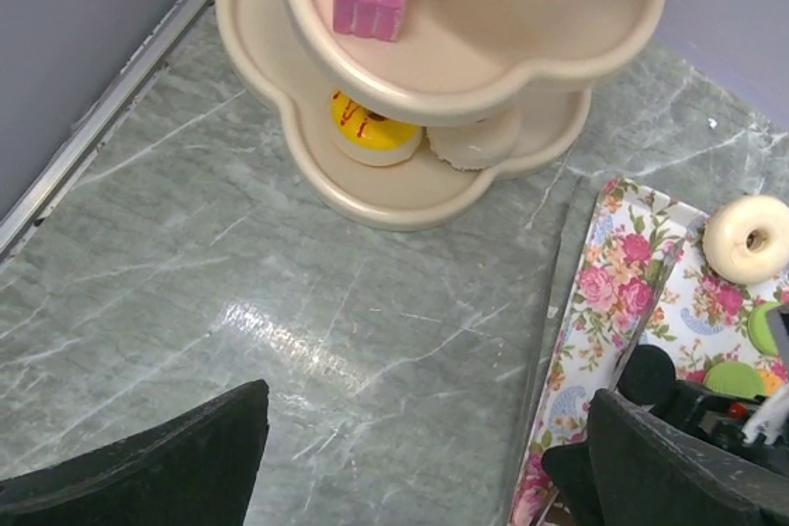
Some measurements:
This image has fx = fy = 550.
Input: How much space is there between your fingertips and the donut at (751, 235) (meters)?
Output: It's 0.390 m.
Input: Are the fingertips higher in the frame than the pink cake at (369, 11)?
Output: No.
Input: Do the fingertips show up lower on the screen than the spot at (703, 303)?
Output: Yes.
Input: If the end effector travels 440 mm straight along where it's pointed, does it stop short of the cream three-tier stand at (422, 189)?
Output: no
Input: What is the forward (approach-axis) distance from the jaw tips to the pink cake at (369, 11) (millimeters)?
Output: The pink cake at (369, 11) is 199 mm ahead.
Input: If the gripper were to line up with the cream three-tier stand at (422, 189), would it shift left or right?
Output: It's left for the cream three-tier stand at (422, 189).
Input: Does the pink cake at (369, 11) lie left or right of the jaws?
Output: Left, as far as I can tell.
